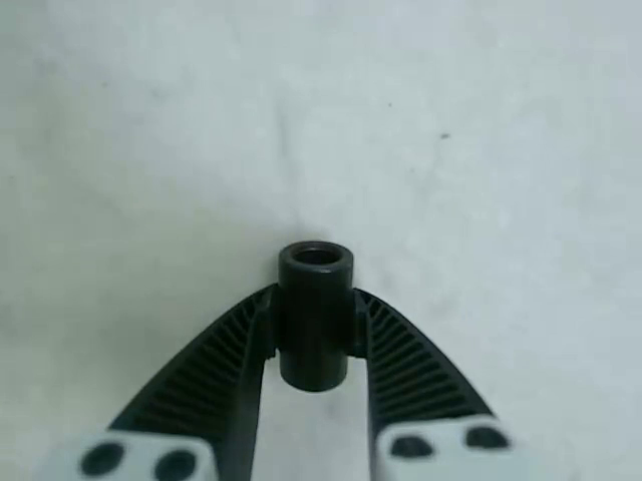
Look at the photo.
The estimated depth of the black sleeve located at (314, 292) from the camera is 120 mm.
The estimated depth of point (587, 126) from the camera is 143 mm.
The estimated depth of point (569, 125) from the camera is 142 mm.
